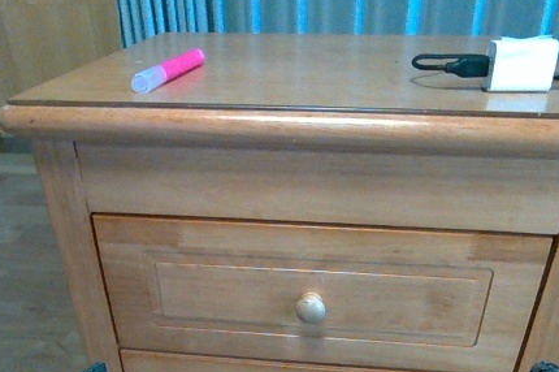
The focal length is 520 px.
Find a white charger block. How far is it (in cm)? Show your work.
Position in the image: (523, 64)
Edge pixels: (490, 64), (555, 64)
Size in pixels = 555 - 490 = 65 px
True size ≈ 5.1 cm
Depth = focal length · true size / size in pixels = 520 · 5.1 / 65 = 40.8 cm
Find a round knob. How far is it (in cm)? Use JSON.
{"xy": [310, 306], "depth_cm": 43.6}
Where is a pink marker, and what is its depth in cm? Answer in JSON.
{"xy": [150, 78], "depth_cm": 41.3}
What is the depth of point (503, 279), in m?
0.42
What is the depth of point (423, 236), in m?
0.41
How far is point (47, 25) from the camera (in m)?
1.44
